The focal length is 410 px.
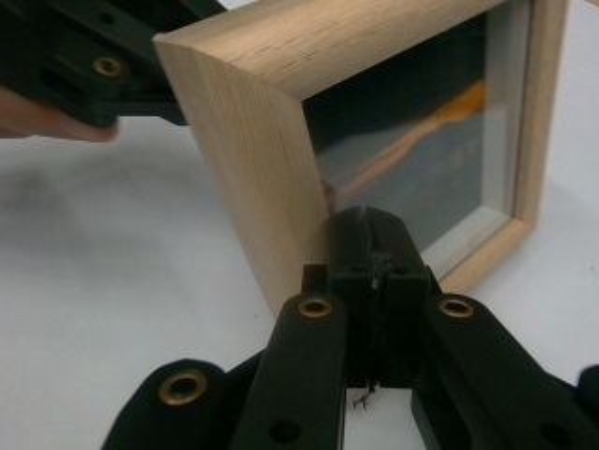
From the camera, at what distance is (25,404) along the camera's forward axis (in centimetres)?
15.5

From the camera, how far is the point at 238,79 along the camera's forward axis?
0.078 meters

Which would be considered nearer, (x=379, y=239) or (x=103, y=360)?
(x=379, y=239)

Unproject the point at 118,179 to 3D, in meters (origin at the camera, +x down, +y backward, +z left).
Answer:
(-0.024, -0.220, 0.095)

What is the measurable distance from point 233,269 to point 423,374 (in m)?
0.123

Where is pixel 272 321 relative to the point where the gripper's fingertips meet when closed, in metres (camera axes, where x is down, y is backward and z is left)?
(0.032, -0.058, 0.026)

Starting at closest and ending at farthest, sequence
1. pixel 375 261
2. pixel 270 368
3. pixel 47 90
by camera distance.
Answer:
pixel 270 368
pixel 375 261
pixel 47 90

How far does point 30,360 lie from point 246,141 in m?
0.143

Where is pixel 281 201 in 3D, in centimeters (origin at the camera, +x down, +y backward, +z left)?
(-0.5, -9.2, 0.4)

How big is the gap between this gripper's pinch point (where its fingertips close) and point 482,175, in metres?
0.087

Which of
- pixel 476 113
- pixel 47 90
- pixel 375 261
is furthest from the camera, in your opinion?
pixel 476 113

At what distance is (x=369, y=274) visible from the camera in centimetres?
7.8

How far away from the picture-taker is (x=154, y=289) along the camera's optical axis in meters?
0.181

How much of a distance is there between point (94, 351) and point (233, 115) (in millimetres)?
131

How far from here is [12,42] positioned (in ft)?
0.388

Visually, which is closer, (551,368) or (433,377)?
(433,377)

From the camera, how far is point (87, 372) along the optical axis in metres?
0.161

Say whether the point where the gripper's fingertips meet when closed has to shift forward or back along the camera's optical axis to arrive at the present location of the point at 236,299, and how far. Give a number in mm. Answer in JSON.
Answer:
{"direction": "forward", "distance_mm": 65}

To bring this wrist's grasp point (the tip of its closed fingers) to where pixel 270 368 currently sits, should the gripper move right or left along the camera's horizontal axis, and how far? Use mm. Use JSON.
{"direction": "left", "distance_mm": 19}

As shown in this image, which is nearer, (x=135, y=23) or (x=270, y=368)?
(x=270, y=368)

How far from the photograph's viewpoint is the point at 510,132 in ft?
0.522

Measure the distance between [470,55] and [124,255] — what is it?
0.167 metres

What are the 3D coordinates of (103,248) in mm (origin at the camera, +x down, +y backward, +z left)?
(11, -194, 91)

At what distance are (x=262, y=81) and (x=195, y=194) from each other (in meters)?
0.141

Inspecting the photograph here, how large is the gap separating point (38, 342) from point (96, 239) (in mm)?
51

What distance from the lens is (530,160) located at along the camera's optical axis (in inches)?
6.40

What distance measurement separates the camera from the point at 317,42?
81mm
